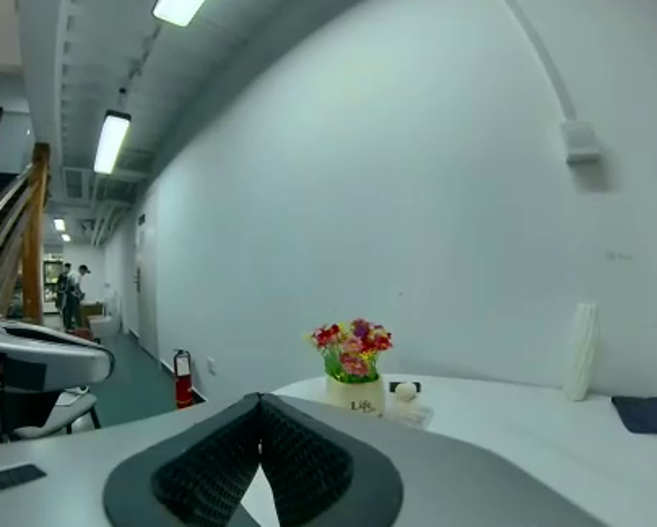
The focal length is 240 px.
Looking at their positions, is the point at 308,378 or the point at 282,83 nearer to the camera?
the point at 308,378

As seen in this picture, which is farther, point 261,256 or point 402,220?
point 261,256

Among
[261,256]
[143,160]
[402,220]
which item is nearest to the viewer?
[402,220]

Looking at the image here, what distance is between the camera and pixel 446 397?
51.6 centimetres

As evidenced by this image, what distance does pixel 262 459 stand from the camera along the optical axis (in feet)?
0.28

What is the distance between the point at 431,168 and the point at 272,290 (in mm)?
779

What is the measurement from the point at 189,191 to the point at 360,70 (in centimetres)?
150.4

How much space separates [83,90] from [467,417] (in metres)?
2.94

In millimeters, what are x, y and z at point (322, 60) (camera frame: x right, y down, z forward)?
(23, -875, 926)

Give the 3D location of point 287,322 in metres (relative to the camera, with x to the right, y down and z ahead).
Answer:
(-0.171, 0.254, 1.024)

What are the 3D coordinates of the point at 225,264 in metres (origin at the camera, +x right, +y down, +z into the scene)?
(-0.590, 0.000, 1.333)

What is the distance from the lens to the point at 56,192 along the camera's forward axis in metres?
2.27

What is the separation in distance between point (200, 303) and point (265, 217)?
86.1cm

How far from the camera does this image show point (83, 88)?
114.9cm

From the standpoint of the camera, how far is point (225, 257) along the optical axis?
4.377 feet

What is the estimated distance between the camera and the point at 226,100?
1.40 meters

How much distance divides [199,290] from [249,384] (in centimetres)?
77.7

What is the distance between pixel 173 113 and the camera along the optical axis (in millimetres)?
1903

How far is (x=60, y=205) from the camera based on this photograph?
2.71 metres

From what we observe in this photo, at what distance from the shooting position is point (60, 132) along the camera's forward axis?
1408 millimetres

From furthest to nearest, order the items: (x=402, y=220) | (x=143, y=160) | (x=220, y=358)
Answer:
(x=143, y=160) > (x=220, y=358) > (x=402, y=220)

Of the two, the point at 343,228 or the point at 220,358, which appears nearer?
the point at 343,228

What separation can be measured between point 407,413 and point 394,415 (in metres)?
0.03
